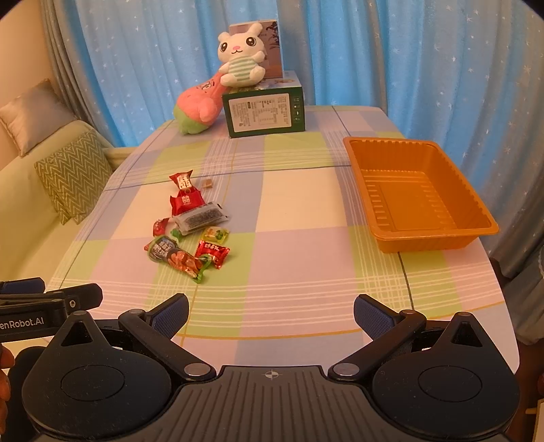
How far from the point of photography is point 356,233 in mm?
382

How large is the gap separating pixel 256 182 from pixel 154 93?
3.183 ft

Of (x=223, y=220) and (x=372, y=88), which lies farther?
(x=372, y=88)

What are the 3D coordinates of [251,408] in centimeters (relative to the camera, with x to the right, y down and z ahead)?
(-0.4, 3.6, 4.5)

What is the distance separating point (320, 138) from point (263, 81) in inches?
9.36

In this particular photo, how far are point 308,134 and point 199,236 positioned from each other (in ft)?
1.303

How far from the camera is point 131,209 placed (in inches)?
19.29

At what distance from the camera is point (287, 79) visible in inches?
24.41

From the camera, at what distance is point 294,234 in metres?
0.395

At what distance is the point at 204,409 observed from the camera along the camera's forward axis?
4.3 centimetres

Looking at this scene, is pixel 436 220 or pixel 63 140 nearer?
pixel 436 220

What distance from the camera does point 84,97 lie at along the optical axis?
1049 mm

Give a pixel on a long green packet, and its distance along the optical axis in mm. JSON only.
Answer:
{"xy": [179, 258], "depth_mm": 350}

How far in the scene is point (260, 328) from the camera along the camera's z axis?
0.967ft

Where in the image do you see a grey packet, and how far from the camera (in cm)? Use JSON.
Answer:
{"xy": [201, 218], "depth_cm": 40.1}

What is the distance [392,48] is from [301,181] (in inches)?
25.14

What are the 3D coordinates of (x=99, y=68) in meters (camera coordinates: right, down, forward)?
(-0.941, -0.916, 0.936)

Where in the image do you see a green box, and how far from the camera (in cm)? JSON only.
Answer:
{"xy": [265, 114], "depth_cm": 60.0}

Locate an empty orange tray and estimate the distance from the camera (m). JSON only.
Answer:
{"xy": [428, 238], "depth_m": 0.278}

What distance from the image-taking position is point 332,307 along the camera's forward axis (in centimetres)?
30.2

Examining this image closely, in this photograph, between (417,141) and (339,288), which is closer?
(339,288)
